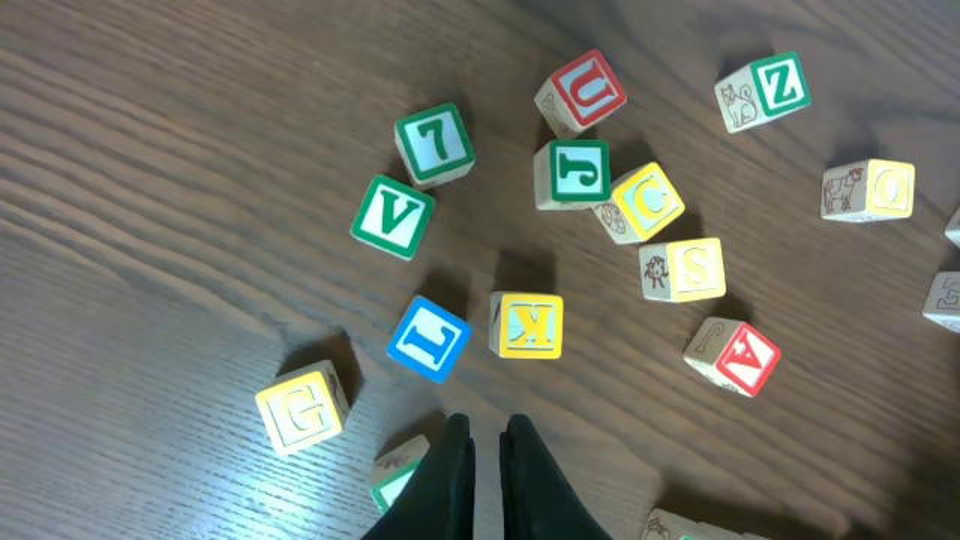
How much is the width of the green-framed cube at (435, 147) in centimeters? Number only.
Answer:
3
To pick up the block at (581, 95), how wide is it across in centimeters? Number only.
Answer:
4
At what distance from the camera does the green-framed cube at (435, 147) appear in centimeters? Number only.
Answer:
22
